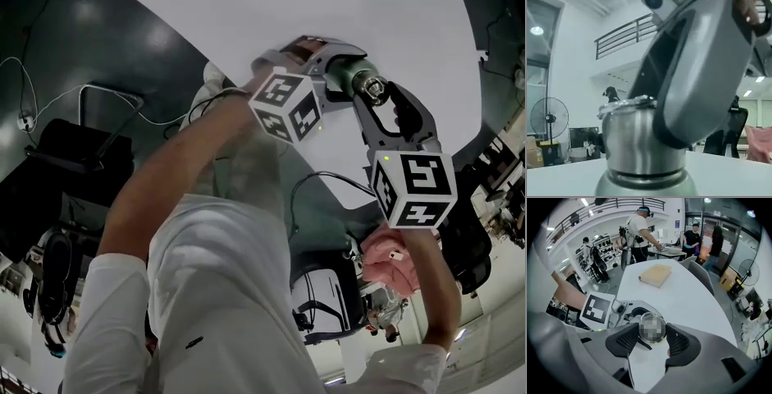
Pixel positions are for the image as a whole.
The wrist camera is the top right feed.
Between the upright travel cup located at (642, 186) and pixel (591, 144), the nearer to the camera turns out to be the upright travel cup located at (642, 186).
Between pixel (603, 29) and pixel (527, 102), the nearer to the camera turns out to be pixel (527, 102).
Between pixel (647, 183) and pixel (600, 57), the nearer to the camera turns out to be pixel (647, 183).
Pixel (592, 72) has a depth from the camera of 3.74 m.
